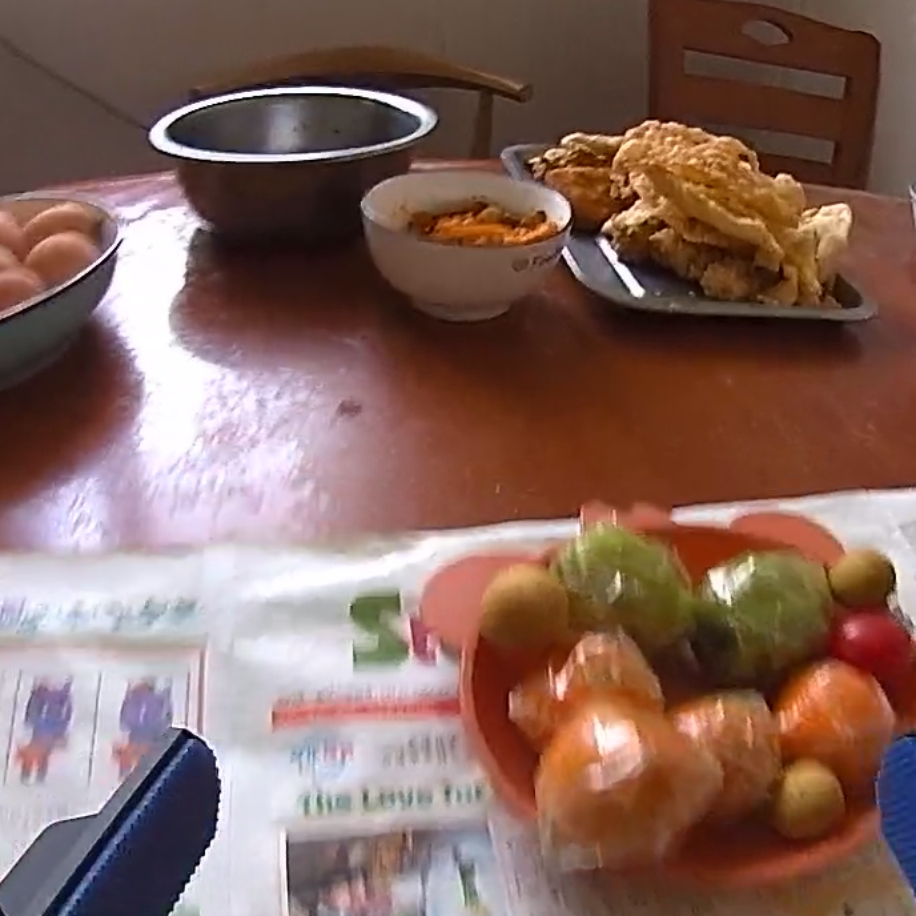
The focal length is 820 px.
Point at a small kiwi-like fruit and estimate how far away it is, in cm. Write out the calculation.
Location: (526, 614)
Endpoints: (525, 563), (525, 653)
Span in the image = 653 − 563 = 90 px
True span ≈ 2.6 cm
Distance = focal length × true span ÷ span in the image = 820 × 2.6 ÷ 90 = 23.7 cm
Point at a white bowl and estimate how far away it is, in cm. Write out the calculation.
Location: (459, 284)
Endpoints: (369, 245), (562, 245)
Span in the image = 562 − 369 = 193 px
True span ≈ 9.9 cm
Distance = focal length × true span ÷ span in the image = 820 × 9.9 ÷ 193 = 42.1 cm
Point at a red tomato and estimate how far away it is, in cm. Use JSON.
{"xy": [874, 645], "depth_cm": 25.3}
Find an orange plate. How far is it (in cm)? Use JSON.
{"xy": [726, 855], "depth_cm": 21.0}
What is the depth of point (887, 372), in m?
0.470
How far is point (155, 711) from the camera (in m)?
0.233
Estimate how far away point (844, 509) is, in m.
0.358
